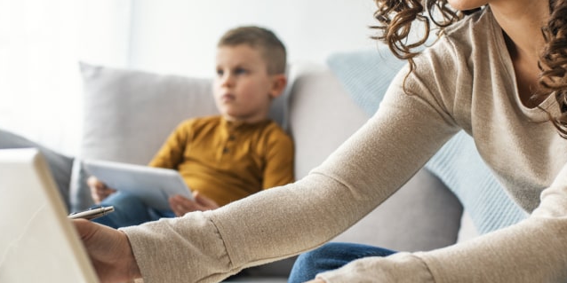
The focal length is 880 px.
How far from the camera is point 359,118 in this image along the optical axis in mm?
1934

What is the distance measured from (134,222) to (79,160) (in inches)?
13.5

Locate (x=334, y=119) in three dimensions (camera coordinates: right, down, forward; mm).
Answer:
(115, -50, 1975)

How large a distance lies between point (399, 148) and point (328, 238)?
163 mm

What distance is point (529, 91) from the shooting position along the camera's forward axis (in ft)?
3.73

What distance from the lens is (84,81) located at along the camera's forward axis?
7.38 feet

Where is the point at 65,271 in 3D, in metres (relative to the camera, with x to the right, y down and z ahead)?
(-0.16, 0.09, 0.63)

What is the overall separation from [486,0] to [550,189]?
1.18 ft

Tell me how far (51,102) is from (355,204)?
1869 millimetres

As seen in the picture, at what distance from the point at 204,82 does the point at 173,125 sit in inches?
6.4

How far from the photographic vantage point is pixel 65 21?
279 cm

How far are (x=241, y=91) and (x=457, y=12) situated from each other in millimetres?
933

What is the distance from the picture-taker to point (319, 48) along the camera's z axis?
2465mm

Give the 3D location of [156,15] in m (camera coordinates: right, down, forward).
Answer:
(-0.43, -0.43, 2.96)

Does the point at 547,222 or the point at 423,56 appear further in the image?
the point at 423,56

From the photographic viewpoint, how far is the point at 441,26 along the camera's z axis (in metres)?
1.24

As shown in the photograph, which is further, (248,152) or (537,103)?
(248,152)

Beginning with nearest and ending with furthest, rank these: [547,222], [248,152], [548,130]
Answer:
[547,222] < [548,130] < [248,152]

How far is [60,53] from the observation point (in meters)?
2.76

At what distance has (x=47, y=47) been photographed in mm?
2713

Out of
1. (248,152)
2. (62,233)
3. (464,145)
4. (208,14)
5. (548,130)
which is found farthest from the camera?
(208,14)

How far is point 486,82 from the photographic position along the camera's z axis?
1149mm

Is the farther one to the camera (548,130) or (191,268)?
(548,130)
